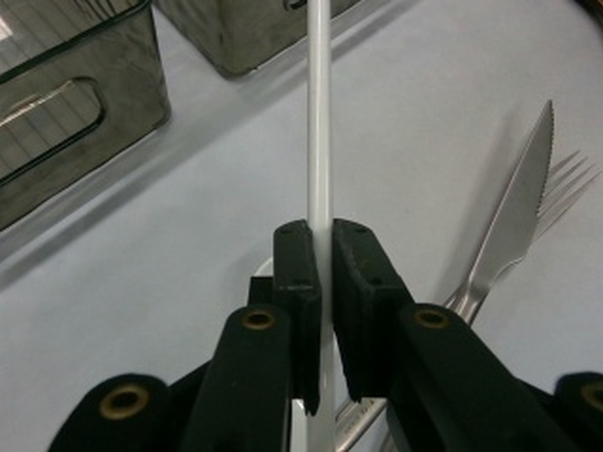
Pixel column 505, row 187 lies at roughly 23 centimeters from the camera.
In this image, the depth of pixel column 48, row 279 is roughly 18 centimeters.
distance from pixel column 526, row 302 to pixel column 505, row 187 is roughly 6 centimeters
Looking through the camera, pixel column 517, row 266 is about 22 centimeters away.
